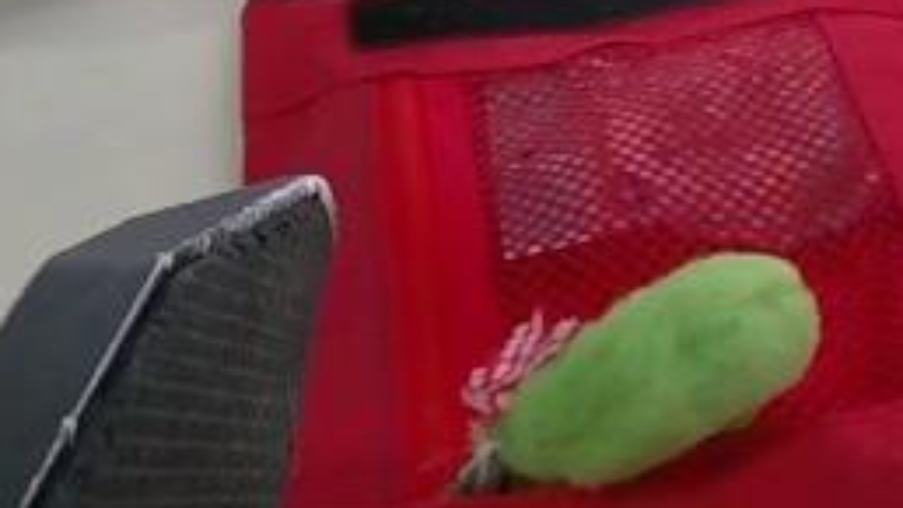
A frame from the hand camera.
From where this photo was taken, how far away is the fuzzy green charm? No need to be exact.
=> Approx. 222 millimeters.
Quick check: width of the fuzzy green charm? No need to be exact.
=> Approx. 26 millimeters.
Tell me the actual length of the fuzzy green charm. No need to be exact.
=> Approx. 62 millimeters.
